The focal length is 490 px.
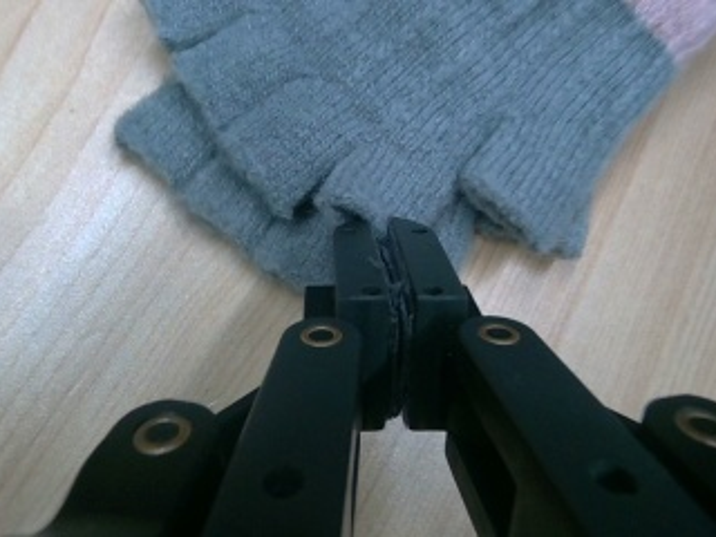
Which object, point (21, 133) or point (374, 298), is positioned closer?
point (374, 298)

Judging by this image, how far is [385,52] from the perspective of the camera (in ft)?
0.40

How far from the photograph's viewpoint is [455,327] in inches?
3.13

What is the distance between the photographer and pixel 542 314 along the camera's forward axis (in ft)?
0.43

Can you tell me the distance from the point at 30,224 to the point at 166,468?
8.6cm

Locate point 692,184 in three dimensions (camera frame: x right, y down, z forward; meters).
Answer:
(0.103, -0.026, 0.151)

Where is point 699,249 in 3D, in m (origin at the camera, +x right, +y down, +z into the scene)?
(0.102, -0.006, 0.146)

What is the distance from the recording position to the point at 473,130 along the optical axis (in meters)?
0.12

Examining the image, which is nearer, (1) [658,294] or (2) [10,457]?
(2) [10,457]

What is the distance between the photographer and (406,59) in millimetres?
123

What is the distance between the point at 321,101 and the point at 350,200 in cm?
2.7

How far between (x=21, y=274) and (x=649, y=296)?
0.16 m

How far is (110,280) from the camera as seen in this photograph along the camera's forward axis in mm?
112

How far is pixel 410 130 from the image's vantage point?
0.12 meters

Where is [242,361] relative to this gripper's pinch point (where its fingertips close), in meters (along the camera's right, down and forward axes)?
(-0.029, 0.026, 0.005)

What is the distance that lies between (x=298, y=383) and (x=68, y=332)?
0.234 feet

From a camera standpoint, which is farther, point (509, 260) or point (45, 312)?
point (509, 260)

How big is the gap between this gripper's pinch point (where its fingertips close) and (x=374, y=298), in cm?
2.9

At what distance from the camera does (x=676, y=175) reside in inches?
5.94

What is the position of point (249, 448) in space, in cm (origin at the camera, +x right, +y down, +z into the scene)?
(-1.3, 2.1, 5.5)

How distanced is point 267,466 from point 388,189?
0.228ft

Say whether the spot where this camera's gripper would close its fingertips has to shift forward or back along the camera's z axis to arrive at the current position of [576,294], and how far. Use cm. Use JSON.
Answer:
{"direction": "forward", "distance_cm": 2.6}

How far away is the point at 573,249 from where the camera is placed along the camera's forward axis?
0.396ft

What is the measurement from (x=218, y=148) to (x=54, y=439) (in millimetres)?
72

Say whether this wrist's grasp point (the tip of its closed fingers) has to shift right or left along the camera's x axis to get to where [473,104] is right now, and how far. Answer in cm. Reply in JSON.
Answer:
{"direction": "right", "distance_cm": 2.7}

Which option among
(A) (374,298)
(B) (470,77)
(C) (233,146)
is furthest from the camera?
(B) (470,77)

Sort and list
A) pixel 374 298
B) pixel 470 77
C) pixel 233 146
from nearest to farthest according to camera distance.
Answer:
pixel 374 298 → pixel 233 146 → pixel 470 77
